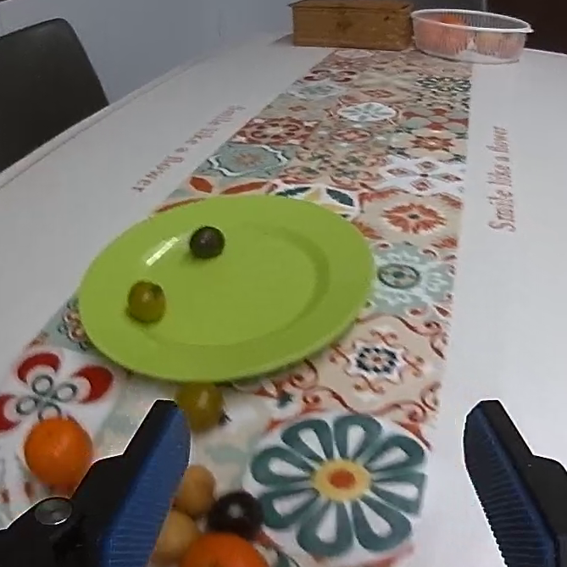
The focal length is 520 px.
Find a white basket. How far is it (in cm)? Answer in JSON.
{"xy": [448, 34], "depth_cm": 95.2}
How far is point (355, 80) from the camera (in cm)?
84.8
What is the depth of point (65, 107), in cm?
113.8
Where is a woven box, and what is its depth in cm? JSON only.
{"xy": [321, 22], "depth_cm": 105.9}
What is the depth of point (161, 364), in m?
0.305
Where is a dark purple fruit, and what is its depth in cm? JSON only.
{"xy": [236, 512], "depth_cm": 22.1}
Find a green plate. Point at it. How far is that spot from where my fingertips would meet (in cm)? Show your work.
Where the fingertips would meet: pixel (332, 411), depth ≈ 12.9 cm
Green plate: pixel (288, 282), depth ≈ 39.0 cm
Ahead = object depth − fingertip depth = 39.0 − 12.9 = 26.1 cm
Right of the fingertips ≈ -3.0 cm
Down from the fingertips ≈ -2.5 cm
Distance = √(ahead² + right² + down²) = √(26.1² + (-3.0)² + (-2.5)²) = 26.4 cm
